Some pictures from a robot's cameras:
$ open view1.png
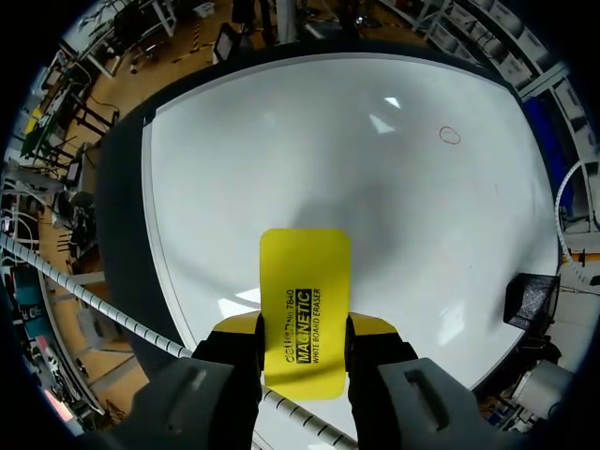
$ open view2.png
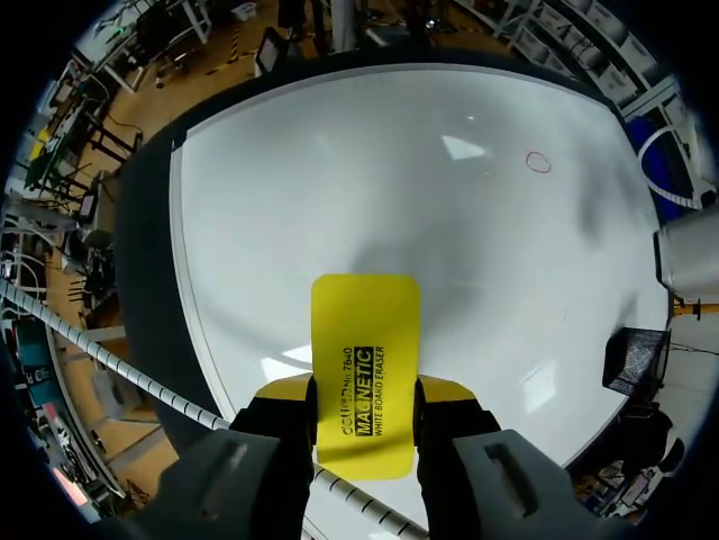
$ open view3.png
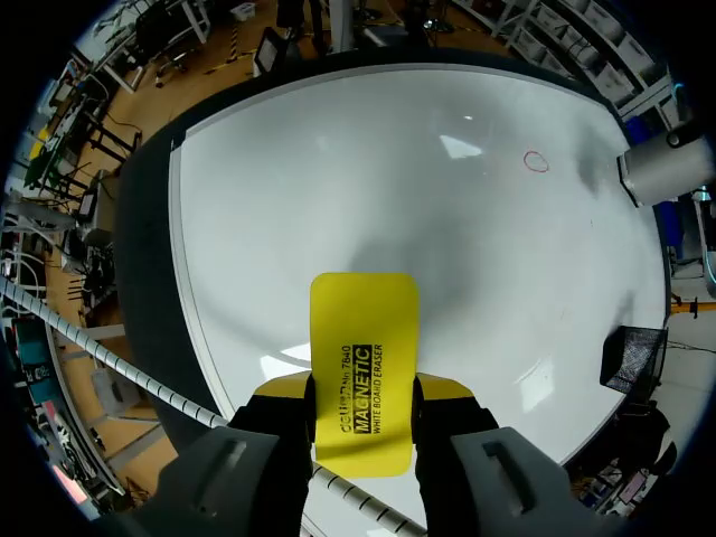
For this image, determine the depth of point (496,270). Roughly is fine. 18 centimeters
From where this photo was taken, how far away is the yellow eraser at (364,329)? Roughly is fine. 9 centimeters
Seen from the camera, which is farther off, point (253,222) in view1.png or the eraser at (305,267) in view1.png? point (253,222) in view1.png
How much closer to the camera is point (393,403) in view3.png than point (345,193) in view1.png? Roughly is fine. 9 centimeters
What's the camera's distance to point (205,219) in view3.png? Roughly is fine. 17 centimeters
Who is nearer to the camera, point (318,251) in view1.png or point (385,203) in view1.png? point (318,251) in view1.png
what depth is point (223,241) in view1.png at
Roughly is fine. 17 centimeters
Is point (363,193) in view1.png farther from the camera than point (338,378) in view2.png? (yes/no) yes
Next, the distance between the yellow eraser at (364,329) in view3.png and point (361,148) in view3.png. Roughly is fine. 15 centimeters
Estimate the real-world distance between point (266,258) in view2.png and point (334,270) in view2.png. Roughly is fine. 5 centimeters
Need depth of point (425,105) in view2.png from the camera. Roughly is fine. 18 centimeters
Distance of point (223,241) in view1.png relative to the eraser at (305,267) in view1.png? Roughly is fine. 10 centimeters
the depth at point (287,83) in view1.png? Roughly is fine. 18 centimeters
